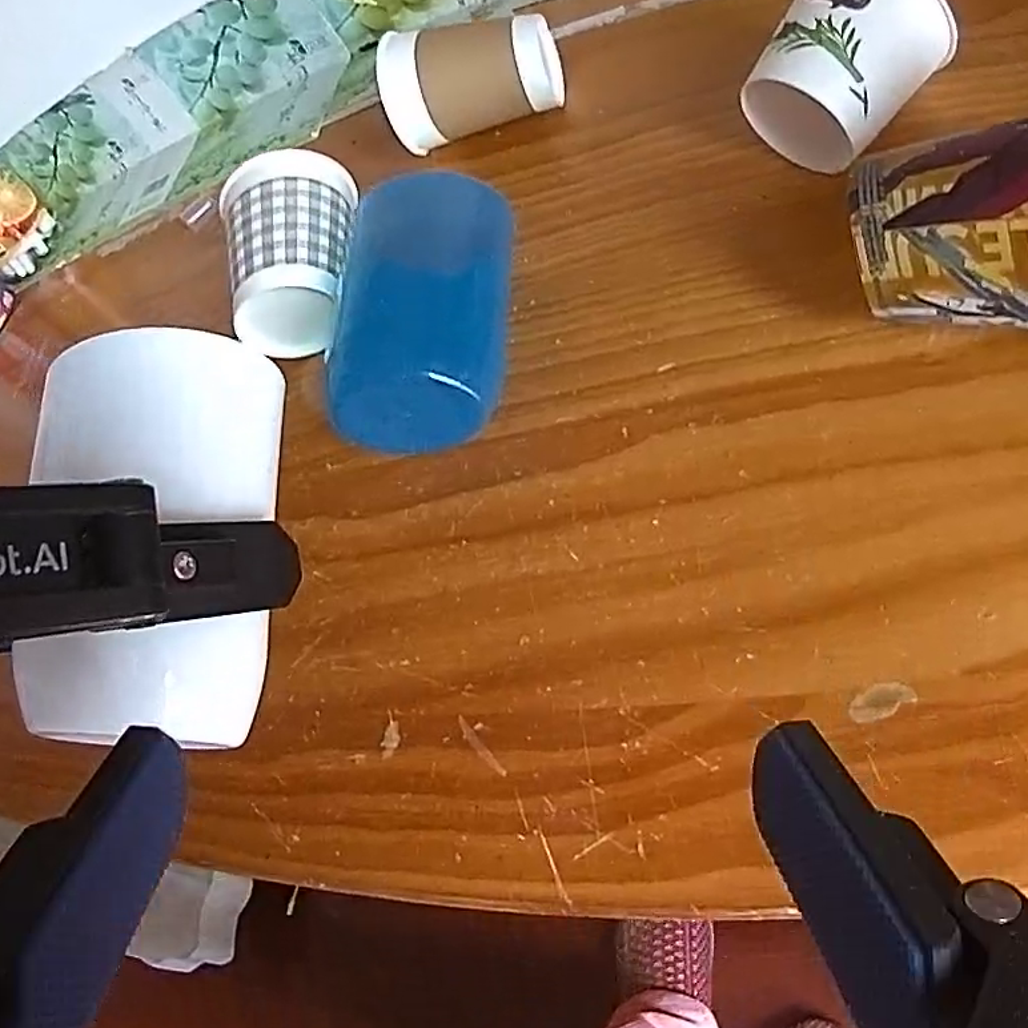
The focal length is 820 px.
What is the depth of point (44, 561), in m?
0.10
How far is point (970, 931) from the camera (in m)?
0.07
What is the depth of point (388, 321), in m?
0.29
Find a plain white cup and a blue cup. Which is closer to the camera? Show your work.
Plain white cup: pixel (176, 408), depth: about 16.4 cm
Blue cup: pixel (428, 281), depth: about 28.9 cm
Depths: 16.4 < 28.9
Closer to the camera: plain white cup
